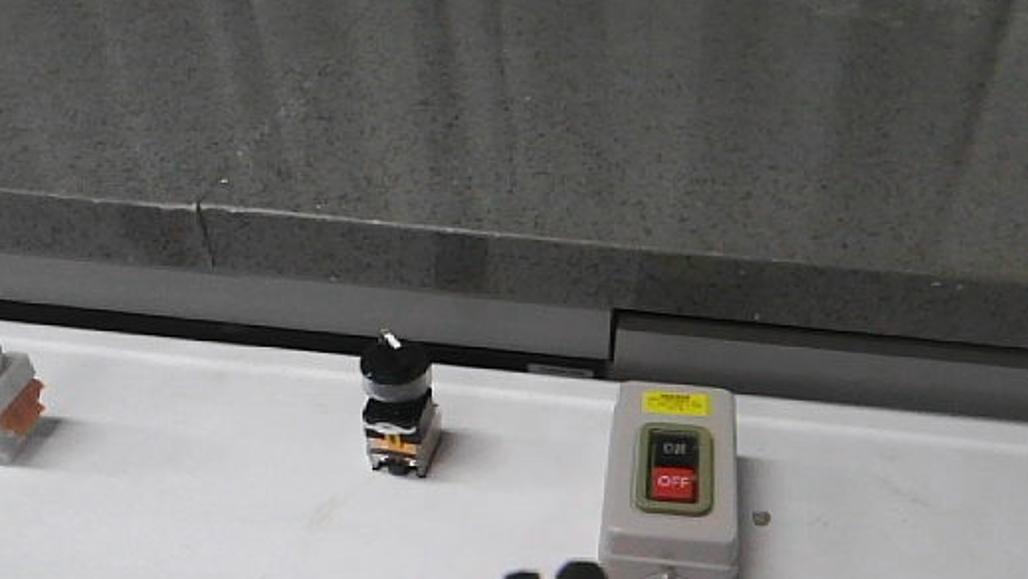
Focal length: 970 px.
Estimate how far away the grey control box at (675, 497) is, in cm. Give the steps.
Real size ≈ 5.7 cm
Endpoints: (605, 497), (737, 497)
Size in pixels = 737 − 605 = 132 px
Distance = focal length × real size / size in pixels = 970 × 5.7 / 132 = 41.9 cm
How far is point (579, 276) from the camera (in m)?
0.504
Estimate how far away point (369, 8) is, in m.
0.733
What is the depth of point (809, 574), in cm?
45.2
